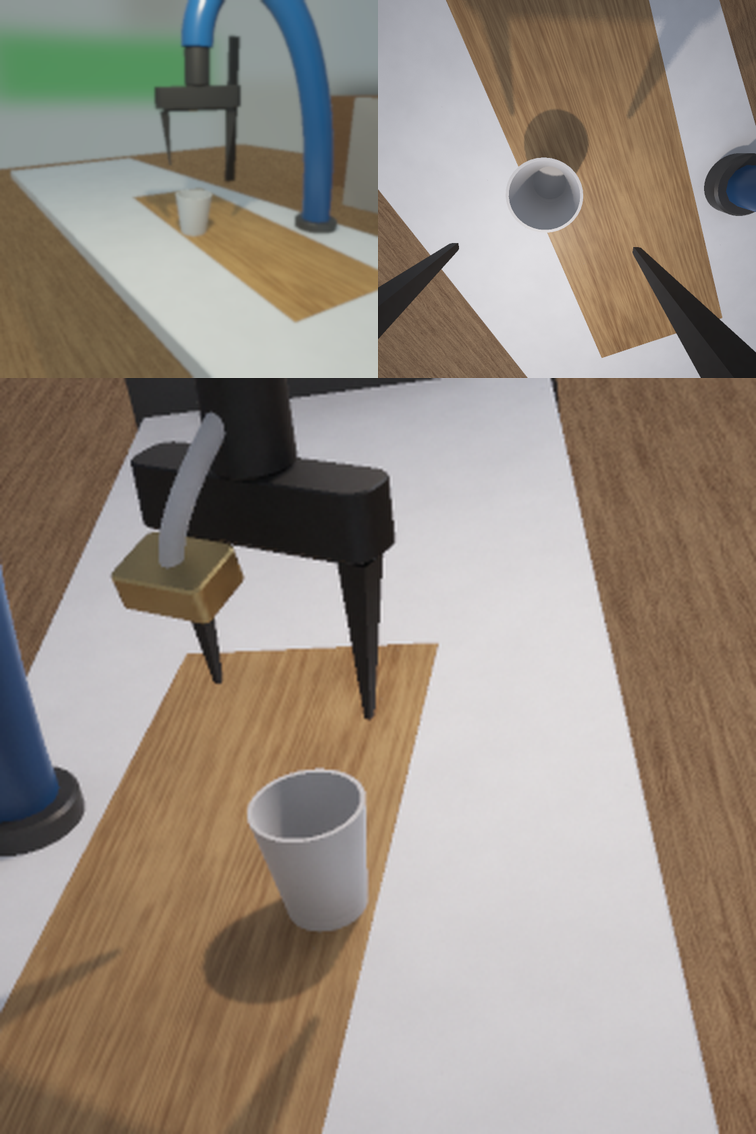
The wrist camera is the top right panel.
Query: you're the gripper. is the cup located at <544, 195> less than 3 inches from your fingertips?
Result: No
